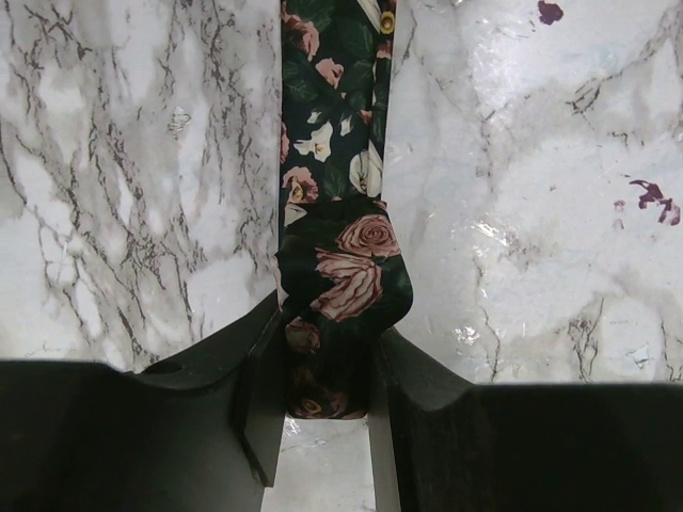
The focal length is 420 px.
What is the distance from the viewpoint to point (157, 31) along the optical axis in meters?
0.15

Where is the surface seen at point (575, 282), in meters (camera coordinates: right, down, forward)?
(0.093, 0.009, 0.168)

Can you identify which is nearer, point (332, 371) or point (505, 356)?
point (332, 371)

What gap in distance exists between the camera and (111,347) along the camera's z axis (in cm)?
17.5

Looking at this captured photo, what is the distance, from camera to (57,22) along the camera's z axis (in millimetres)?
152

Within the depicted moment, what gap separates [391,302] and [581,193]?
0.10m

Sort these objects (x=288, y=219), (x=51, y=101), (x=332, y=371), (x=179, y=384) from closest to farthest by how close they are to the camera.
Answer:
(x=179, y=384)
(x=332, y=371)
(x=288, y=219)
(x=51, y=101)

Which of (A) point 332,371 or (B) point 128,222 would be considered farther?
(B) point 128,222

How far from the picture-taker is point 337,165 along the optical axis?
149 millimetres

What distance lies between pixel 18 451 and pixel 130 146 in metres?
0.15

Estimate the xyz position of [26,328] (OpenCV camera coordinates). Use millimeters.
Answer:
(-134, 28, 174)

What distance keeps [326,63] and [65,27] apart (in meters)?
0.10

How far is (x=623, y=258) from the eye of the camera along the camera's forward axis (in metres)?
0.17

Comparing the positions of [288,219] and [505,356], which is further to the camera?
[505,356]

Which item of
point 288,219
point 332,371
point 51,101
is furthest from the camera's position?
point 51,101

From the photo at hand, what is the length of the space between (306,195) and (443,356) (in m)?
0.09

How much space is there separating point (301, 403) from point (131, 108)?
126 millimetres

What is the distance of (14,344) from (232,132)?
0.13 meters

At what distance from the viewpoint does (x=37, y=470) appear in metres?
0.03

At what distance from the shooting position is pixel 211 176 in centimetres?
16.1

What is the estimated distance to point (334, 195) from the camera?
5.89 inches

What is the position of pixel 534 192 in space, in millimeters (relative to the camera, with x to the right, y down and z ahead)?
(73, -27, 161)

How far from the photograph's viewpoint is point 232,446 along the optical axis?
0.07 metres
